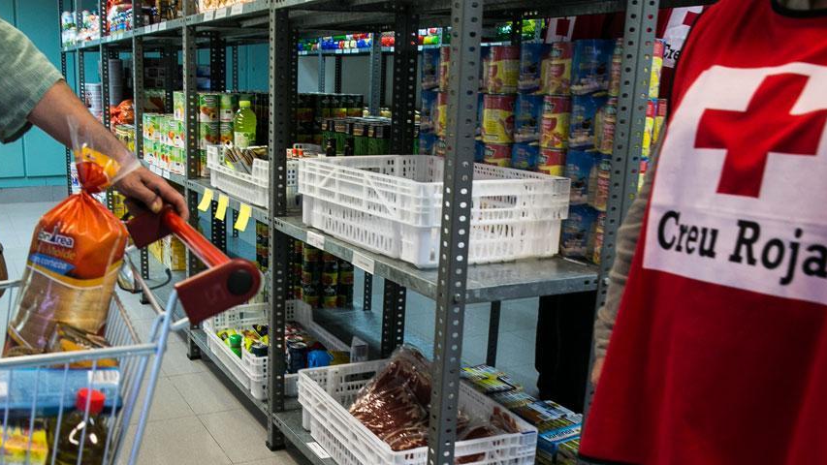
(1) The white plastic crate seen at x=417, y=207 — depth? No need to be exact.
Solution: ~2.2 m
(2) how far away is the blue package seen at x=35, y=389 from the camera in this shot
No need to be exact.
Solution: ~1.3 m
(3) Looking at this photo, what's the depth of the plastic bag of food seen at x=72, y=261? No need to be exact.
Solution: ~1.4 m
